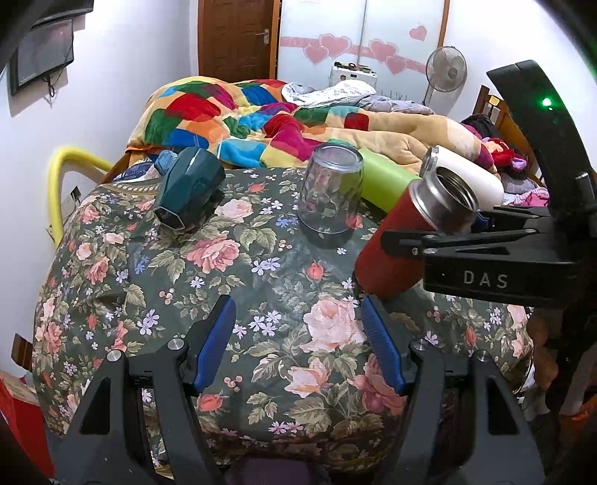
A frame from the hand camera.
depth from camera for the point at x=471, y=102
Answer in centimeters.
Roughly 116.6 cm

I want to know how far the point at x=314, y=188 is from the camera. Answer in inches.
Roughly 9.0 in

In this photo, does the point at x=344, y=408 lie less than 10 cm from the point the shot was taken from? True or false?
False

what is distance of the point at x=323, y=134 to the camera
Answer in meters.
Roughly 0.628 m

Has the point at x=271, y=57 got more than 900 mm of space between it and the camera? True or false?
True

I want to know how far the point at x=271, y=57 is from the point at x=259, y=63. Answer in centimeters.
Roughly 66.0 cm

